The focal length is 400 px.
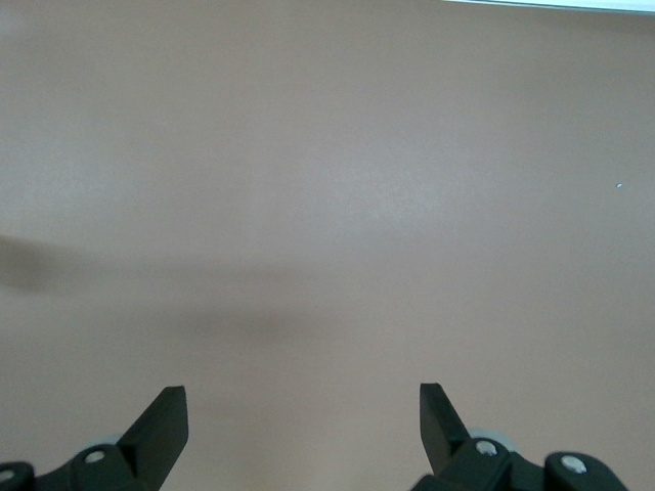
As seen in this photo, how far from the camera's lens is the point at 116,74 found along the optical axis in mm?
609

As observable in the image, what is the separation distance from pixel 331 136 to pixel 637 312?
580 millimetres

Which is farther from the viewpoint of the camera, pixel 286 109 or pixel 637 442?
pixel 637 442

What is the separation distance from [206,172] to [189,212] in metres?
0.069

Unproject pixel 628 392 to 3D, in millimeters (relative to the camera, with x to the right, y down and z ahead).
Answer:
(504, 245, 662)

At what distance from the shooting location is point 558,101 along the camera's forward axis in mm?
617

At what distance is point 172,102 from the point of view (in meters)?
0.613

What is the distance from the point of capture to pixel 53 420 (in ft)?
2.162

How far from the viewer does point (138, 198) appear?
627mm

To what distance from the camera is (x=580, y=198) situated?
63.1cm

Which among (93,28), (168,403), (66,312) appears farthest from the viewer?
(66,312)

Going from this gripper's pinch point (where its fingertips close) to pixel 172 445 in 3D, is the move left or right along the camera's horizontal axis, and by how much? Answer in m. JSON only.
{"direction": "left", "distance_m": 0.044}

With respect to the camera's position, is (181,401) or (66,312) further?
(66,312)

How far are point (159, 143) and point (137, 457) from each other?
1.940 ft

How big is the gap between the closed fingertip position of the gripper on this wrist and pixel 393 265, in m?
0.490

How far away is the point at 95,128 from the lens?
0.617 meters

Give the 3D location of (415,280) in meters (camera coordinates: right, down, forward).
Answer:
(0.137, 0.055, 0.642)

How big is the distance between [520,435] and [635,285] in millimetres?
313

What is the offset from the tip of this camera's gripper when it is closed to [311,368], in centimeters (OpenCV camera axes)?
(-2.0, 14.2, 49.1)

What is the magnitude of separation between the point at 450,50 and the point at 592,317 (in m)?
0.490

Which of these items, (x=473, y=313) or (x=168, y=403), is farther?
(x=473, y=313)

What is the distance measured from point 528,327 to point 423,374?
0.190m

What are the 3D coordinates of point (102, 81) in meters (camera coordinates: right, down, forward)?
(-0.354, -0.258, 0.610)

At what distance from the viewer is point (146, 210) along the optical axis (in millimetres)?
629

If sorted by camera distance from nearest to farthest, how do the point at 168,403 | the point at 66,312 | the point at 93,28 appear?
the point at 168,403, the point at 93,28, the point at 66,312

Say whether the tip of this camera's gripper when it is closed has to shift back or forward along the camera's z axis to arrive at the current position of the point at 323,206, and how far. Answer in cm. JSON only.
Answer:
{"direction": "forward", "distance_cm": 46.6}

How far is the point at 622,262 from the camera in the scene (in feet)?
2.100
